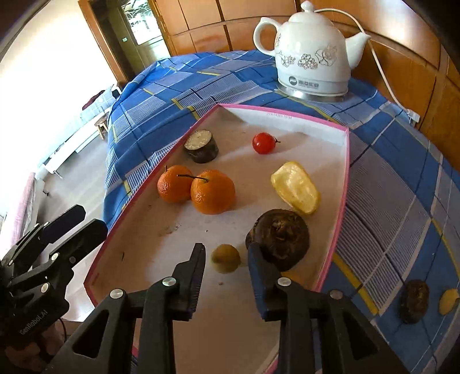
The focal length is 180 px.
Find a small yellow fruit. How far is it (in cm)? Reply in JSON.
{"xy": [226, 260], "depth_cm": 13.0}
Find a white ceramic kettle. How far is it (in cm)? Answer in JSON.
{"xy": [304, 61], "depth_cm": 19.8}
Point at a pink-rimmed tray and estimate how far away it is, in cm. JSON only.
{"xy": [227, 338], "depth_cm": 11.2}
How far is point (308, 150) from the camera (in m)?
0.190
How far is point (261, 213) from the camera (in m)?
0.163
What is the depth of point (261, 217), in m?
0.136
